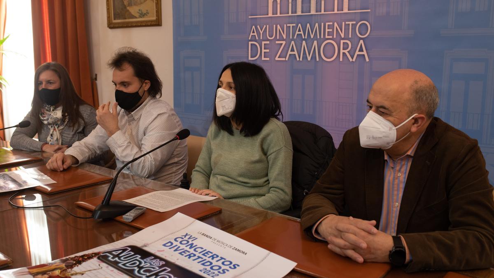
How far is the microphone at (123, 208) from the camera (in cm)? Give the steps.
Edge pixels: (92, 217), (189, 130)
True span parallel to the image plane: about 41.1 cm
Span in pixels = sqrt((189 - 92)^2 + (217 - 130)^2) = 130 px
Focal length: about 420 px
Distance = focal length * true span / span in pixels = 420 * 41.1 / 130 = 132.8 cm
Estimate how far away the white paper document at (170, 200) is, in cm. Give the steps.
Edge pixels: (124, 200), (216, 197)
True span parallel to the image plane: about 32.8 cm
Span in pixels = sqrt((216 - 124)^2 + (200 - 197)^2) = 92 px
Distance = focal length * true span / span in pixels = 420 * 32.8 / 92 = 149.7 cm
